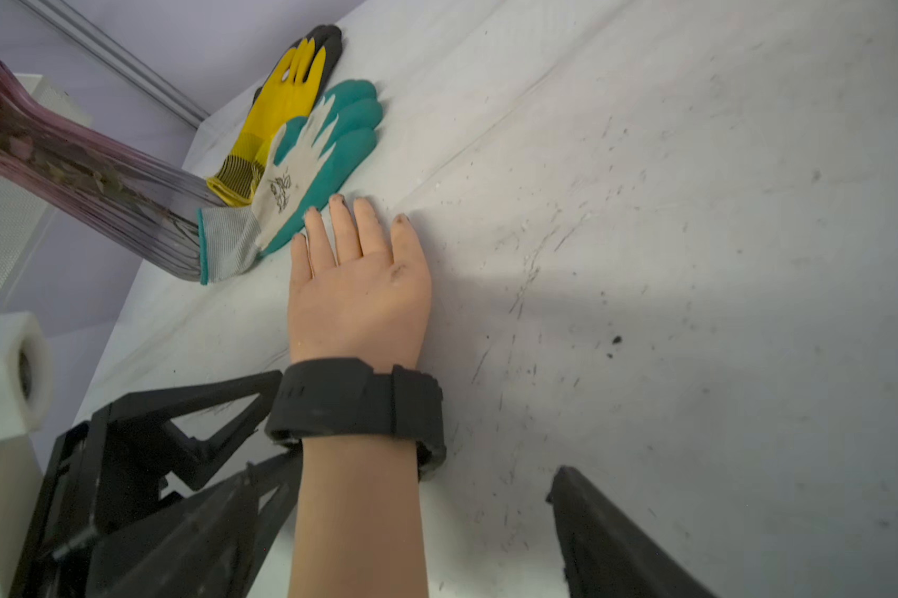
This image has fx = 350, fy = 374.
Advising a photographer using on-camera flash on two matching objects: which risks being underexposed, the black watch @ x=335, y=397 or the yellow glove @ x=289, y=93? the yellow glove
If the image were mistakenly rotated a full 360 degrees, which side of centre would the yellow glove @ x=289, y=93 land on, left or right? left
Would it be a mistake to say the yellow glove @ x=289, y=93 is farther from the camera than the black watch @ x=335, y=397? no
